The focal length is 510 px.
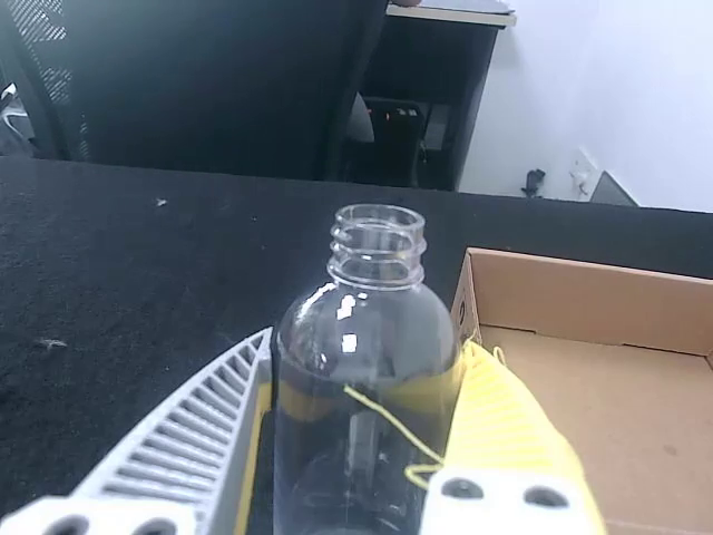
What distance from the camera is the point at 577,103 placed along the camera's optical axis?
5.756 ft

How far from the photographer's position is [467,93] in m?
1.893

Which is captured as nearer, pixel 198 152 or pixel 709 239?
pixel 709 239

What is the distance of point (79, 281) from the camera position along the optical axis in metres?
0.322

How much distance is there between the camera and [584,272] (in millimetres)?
272

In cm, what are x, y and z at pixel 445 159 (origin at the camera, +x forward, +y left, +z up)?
(206.2, -40.8, 40.9)

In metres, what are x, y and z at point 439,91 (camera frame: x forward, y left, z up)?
(1.898, -0.354, 0.629)

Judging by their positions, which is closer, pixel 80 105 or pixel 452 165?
pixel 80 105

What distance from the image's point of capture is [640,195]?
136.7 cm

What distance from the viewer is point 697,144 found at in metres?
1.147

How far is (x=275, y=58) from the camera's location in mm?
671

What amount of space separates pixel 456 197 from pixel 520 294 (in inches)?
6.73

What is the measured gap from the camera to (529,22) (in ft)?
5.797

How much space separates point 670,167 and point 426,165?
98.7 cm

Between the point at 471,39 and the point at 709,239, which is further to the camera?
the point at 471,39

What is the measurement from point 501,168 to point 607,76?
1.766ft

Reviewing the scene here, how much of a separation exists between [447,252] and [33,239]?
0.292 m

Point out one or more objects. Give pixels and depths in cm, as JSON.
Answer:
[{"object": "box", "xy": [591, 302], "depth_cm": 28.6}]
